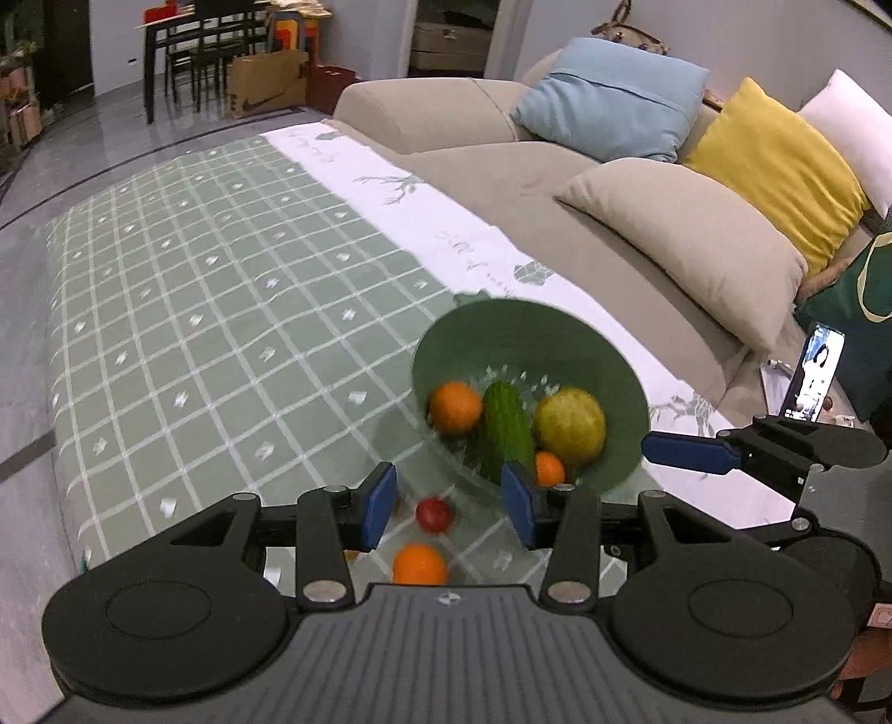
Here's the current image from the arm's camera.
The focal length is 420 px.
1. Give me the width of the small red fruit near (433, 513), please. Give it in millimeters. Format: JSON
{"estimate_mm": 31}
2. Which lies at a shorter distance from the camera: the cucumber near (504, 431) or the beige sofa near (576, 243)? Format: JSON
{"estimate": "cucumber"}
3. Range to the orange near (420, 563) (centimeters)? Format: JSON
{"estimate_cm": 25.3}
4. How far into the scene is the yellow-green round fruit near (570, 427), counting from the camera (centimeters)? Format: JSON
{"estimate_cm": 32.4}
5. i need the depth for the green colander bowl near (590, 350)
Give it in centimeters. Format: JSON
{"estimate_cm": 36.9}
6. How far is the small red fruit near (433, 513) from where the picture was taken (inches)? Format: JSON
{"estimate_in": 11.6}
